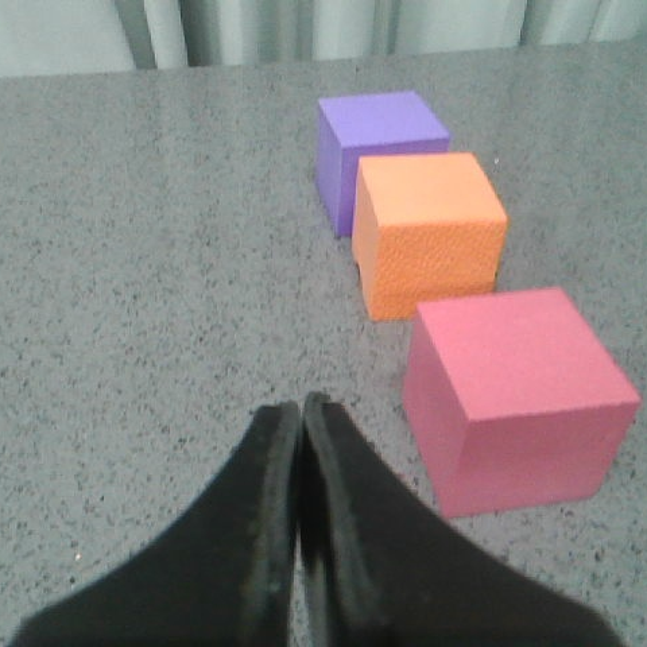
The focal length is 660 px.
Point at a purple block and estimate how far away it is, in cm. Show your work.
Position in the image: (361, 124)
Endpoints: (317, 183), (417, 95)
Span in the image = √((417 - 317)² + (183 - 95)²) = 133 px
Actual span ≈ 7.9 cm
Distance from the camera = focal length · actual span / span in the image = 660 · 7.9 / 133 = 39.2 cm
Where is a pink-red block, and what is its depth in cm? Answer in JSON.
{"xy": [520, 405], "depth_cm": 21.6}
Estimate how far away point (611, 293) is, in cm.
34.7
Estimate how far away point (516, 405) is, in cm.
21.6
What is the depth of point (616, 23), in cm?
62.6
